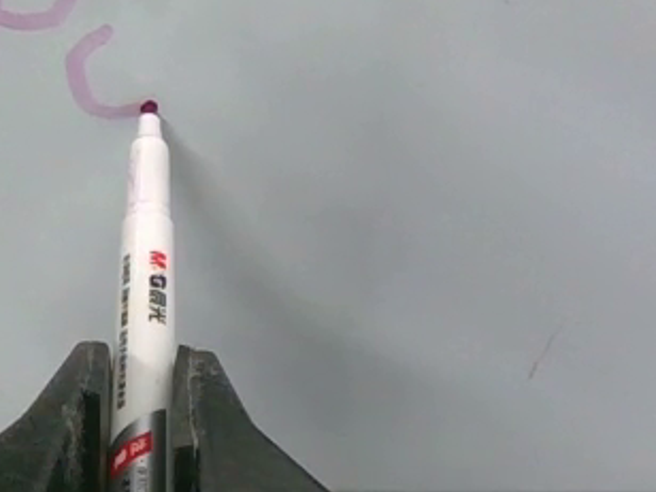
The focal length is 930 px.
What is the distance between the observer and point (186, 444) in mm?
121

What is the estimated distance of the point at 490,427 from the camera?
28.7 cm

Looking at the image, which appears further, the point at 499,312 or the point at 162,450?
the point at 499,312

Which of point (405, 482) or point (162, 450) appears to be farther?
point (405, 482)

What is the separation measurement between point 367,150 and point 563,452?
0.473 feet

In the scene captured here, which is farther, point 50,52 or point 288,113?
point 288,113

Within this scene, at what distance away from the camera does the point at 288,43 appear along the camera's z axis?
18.4 centimetres

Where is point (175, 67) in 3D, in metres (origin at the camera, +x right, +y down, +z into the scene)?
(-0.031, -0.036, 0.182)

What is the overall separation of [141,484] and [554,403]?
0.19 m

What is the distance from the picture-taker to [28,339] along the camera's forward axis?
226 mm

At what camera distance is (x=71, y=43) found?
174mm

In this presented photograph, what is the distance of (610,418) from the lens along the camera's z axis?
294 millimetres

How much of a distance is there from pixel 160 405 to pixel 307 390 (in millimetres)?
127

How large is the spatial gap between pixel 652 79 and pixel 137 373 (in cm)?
13.1

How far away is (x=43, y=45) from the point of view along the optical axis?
0.17 meters

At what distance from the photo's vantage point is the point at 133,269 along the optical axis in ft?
0.50

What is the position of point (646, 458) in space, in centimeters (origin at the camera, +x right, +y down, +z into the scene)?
(10.0, 6.8, 31.3)

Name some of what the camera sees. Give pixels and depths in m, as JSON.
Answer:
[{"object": "whiteboard", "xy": [546, 177], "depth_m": 0.221}]
